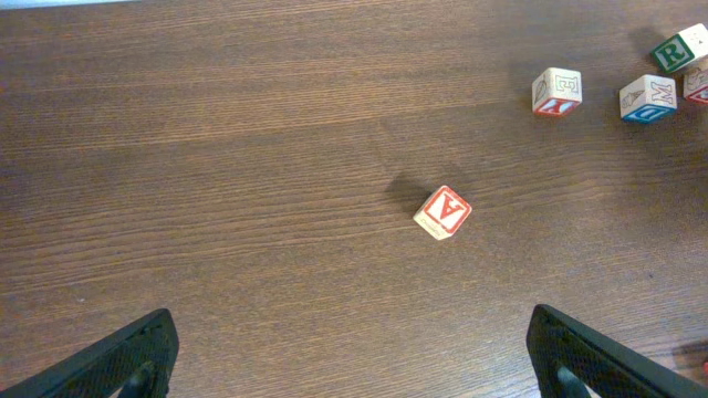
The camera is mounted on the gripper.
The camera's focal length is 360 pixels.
1. Which side of the blue-marked cube seen at column 647, row 97, right or left, should a spoon go if it must sit between the blue-marked cube seen at column 647, row 97 and the red-lettered block seen at column 444, row 211 in the picture?
left
2. Where would the blue-marked cube seen at column 647, row 97 land, top or bottom, once the image is given a quarter-turn clockwise?
bottom
3. Relative to the red-lettered block seen at column 444, row 211, does the gripper go away from or toward it when sliding slightly right in the camera's view?
toward
